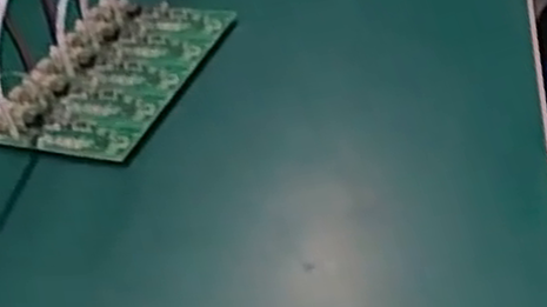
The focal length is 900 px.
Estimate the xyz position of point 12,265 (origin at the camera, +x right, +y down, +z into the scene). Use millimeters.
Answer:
(-101, 43, 357)

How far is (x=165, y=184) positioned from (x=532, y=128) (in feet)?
0.49

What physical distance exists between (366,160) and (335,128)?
0.03 metres

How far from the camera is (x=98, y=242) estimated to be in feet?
1.16

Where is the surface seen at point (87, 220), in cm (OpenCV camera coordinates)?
(-7.3, 2.6, 36.3)

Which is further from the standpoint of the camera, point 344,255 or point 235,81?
point 235,81

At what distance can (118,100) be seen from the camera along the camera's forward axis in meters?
0.41

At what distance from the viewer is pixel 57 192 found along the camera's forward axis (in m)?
0.38

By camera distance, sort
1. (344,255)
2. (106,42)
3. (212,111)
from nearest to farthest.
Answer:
1. (344,255)
2. (212,111)
3. (106,42)

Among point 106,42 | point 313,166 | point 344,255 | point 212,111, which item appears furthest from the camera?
point 106,42

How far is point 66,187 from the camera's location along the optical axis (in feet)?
1.25

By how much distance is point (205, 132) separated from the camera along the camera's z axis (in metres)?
0.39

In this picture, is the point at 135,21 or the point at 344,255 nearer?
the point at 344,255

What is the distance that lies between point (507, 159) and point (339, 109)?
0.248ft

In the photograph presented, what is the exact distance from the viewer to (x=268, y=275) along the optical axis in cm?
31.6

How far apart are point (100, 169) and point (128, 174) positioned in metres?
0.01

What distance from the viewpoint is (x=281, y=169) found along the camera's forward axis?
0.36m

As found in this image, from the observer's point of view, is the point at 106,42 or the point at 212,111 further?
the point at 106,42

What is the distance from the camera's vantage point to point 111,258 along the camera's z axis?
345 mm

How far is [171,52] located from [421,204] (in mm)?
157

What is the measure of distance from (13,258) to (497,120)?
0.658 ft

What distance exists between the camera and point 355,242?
0.32m

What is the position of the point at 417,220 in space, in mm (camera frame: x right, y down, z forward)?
(52, 24, 324)
